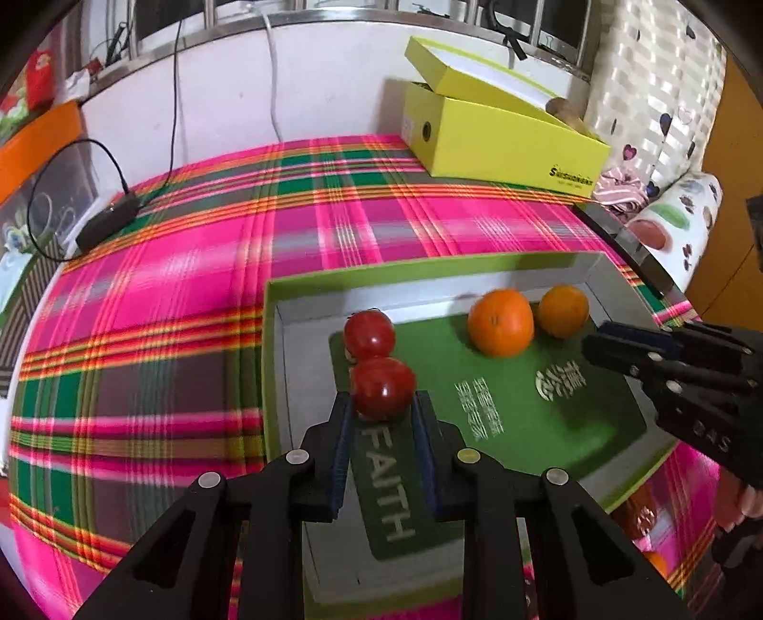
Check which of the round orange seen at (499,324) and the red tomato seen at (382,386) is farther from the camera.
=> For the round orange seen at (499,324) versus the red tomato seen at (382,386), the deeper object is the round orange.
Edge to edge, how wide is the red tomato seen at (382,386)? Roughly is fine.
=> The red tomato seen at (382,386) is approximately 3 cm in width.
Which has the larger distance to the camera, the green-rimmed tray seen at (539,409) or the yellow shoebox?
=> Seen from the camera, of the green-rimmed tray seen at (539,409) and the yellow shoebox the further one is the yellow shoebox.
